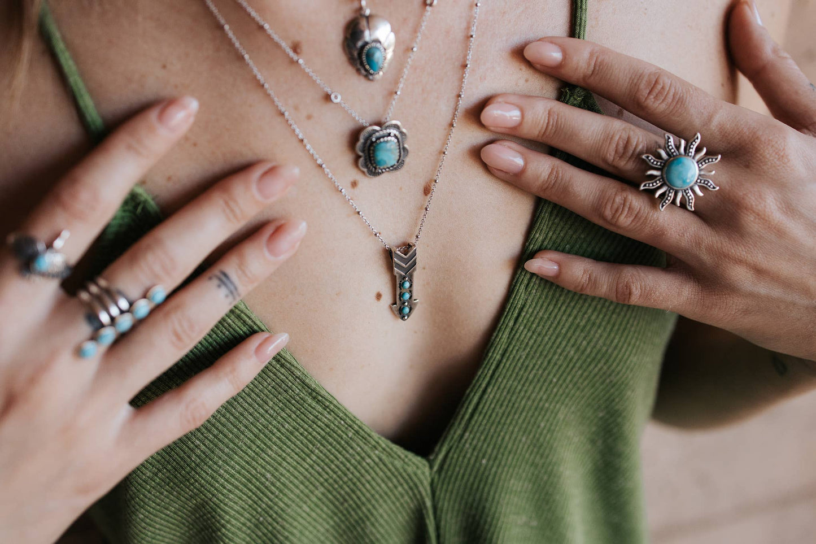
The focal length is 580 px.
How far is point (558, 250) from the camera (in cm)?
21.9
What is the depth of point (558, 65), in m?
0.198
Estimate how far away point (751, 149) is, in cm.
19.6
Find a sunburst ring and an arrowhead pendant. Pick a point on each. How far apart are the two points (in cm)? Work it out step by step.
Sunburst ring: pixel (680, 172), depth: about 19.1 cm
Arrowhead pendant: pixel (404, 280), depth: about 21.3 cm
Difference in the image plane: about 9.7 cm
Depth difference = 21.3 - 19.1 = 2.2 cm
Straight-line distance = sqrt(difference in the image plane^2 + depth difference^2) = sqrt(9.7^2 + 2.2^2) = 9.9 cm
